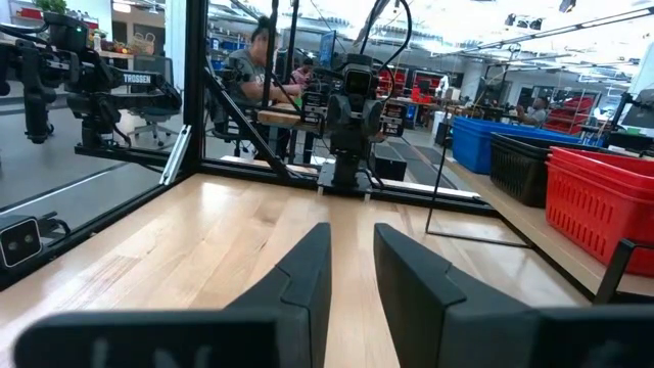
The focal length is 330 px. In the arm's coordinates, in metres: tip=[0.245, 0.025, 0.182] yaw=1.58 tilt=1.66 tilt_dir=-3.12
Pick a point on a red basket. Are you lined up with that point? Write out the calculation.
Red basket: at (598, 216)
Where the gripper would land if lowered straight down: below the image
Error right in the image ≈ 0.205 m
Error up in the image ≈ 0.138 m
Image right, in the arm's axes = (cos(yaw), sin(yaw)) = (cos(1.58), sin(1.58)) = (-0.009, 1.000)
Image up, in the arm's axes = (-sin(yaw), cos(yaw)) = (-1.000, -0.009)
Move = error right × image right + error up × image up = 0.205 × (-0.009, 1.000) + 0.138 × (-1.000, -0.009) = (-0.140, 0.204) m
Goal = tip + move = (0.245, 0.025) + (-0.140, 0.204) = (0.105, 0.229) m
Distance to move = √((-0.140)² + 0.204²) = 0.247 m
Lined up (within 0.02 m)? 0.247 ≥ 0.02, so no
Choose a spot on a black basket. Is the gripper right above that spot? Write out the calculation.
Black basket: at (518, 152)
Where the gripper would land if lowered straight down: below the image
Error right in the image ≈ 0.217 m
Error up in the image ≈ 0.283 m
Image right, in the arm's axes = (cos(yaw), sin(yaw)) = (cos(1.58), sin(1.58)) = (-0.009, 1.000)
Image up, in the arm's axes = (-sin(yaw), cos(yaw)) = (-1.000, -0.009)
Move = error right × image right + error up × image up = 0.217 × (-0.009, 1.000) + 0.283 × (-1.000, -0.009) = (-0.285, 0.214) m
Goal = tip + move = (0.245, 0.025) + (-0.285, 0.214) = (-0.040, 0.239) m
Distance to move = √((-0.285)² + 0.214²) = 0.356 m
Lined up (within 0.02 m)? 0.356 ≥ 0.02, so no
